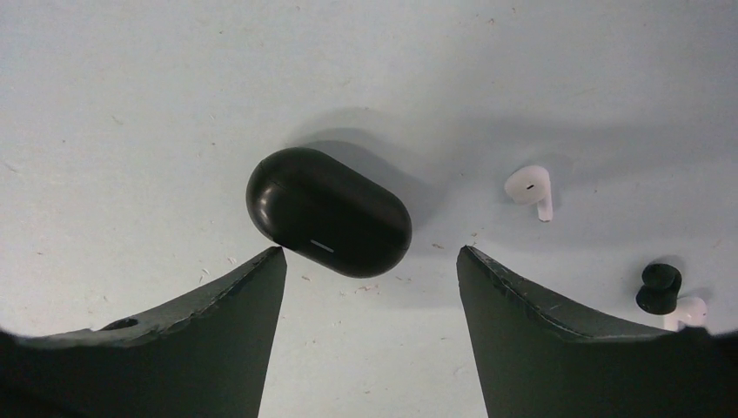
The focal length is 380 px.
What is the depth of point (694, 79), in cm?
15.0
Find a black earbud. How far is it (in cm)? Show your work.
Pixel: (657, 295)
Edge pixels: (652, 314), (665, 264)
Apparent size = √((665 − 652)² + (314 − 264)²) = 52 px
Physical size ≈ 2.6 cm
Depth = focal length × physical size / apparent size = 380 × 2.6 / 52 = 19.0 cm
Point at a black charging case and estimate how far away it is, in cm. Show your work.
Pixel: (321, 209)
Edge pixels: (252, 174), (406, 251)
Apparent size = √((406 − 252)² + (251 − 174)²) = 172 px
Physical size ≈ 6.5 cm
Depth = focal length × physical size / apparent size = 380 × 6.5 / 172 = 14.4 cm
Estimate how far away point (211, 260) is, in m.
0.165
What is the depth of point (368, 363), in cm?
20.3
